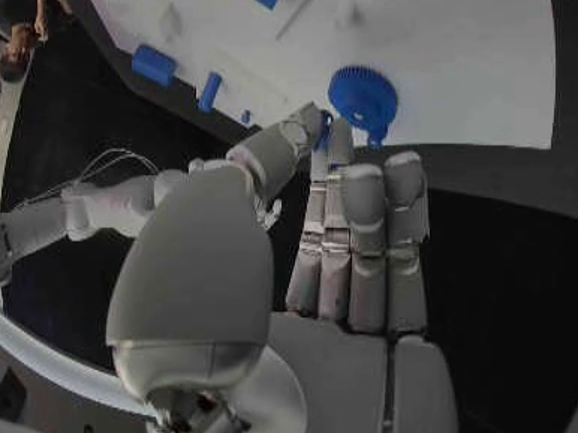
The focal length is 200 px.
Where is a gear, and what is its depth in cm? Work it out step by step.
Location: (361, 101)
Opposite edges: (335, 71), (391, 124)
Apparent size = √((391 - 335)² + (124 - 71)²) = 77 px
True size ≈ 6.0 cm
Depth = focal length × true size / apparent size = 200 × 6.0 / 77 = 15.6 cm
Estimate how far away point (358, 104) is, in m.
0.147
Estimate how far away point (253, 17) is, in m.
0.127
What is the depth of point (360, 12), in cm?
9.5
